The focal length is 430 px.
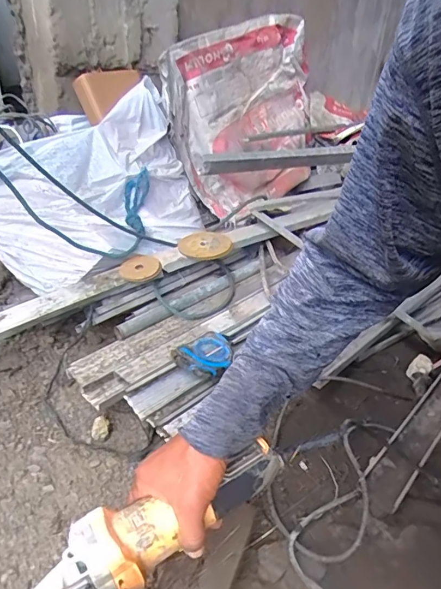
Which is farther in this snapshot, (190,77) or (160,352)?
(190,77)

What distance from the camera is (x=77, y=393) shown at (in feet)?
2.364

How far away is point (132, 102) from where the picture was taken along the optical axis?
81.0 cm

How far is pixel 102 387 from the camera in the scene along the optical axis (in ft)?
2.189

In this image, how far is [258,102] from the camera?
3.752 feet

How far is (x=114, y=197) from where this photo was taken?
814mm

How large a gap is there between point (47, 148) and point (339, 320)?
60.0cm

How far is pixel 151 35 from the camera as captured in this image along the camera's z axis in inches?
34.13

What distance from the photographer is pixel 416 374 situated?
0.729 m

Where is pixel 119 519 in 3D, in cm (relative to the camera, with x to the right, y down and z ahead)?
(-9.5, 21.1, 40.7)

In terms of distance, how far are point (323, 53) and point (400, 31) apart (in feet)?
3.891

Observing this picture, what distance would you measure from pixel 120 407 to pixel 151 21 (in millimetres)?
733

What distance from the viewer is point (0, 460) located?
0.630 m

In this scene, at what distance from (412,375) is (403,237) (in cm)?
45.2

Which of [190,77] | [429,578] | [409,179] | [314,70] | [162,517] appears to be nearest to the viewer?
[409,179]

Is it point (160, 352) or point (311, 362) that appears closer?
point (311, 362)

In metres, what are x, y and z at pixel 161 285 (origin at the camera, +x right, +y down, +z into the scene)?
(-0.115, -0.018, 0.839)

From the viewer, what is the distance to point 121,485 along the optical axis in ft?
1.979

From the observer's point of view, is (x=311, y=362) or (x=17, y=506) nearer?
(x=311, y=362)

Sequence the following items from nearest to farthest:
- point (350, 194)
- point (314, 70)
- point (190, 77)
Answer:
point (350, 194), point (190, 77), point (314, 70)

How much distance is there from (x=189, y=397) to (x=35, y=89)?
2.192 ft

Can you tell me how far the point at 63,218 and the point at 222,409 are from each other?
0.513 m

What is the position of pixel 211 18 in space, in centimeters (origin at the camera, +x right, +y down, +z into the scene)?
(-2.0, -61.9, 96.6)
